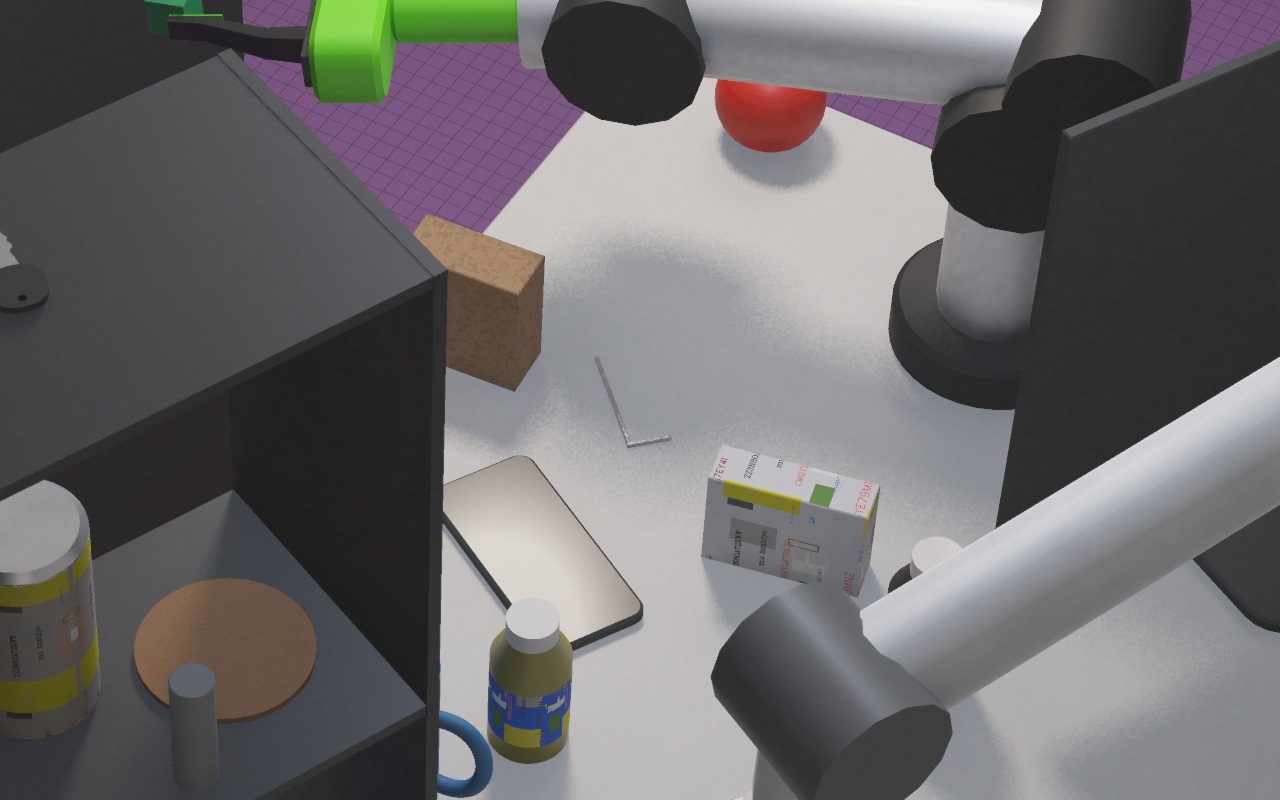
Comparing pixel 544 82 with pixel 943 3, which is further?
pixel 544 82

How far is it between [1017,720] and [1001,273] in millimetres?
284

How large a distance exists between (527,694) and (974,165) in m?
0.41

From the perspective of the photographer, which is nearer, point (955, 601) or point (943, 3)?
point (955, 601)

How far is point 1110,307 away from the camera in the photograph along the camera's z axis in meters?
2.27

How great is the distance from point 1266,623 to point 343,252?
0.84 metres

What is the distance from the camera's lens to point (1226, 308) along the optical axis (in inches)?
91.84

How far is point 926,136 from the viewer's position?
13.493ft

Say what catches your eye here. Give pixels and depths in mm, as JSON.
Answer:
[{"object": "coaster", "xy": [231, 643], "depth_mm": 2025}]

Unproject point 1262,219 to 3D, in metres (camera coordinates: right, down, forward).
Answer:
(0.342, -0.099, 2.291)

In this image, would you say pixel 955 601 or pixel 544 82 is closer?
pixel 955 601

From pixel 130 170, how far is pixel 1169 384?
74.6cm

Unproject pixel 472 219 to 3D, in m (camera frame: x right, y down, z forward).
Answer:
(-0.161, -0.173, 4.004)

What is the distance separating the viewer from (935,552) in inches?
92.52

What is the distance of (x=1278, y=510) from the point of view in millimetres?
2514

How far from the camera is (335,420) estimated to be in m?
1.95

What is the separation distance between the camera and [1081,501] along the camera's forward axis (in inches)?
79.61

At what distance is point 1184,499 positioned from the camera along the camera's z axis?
202.4cm
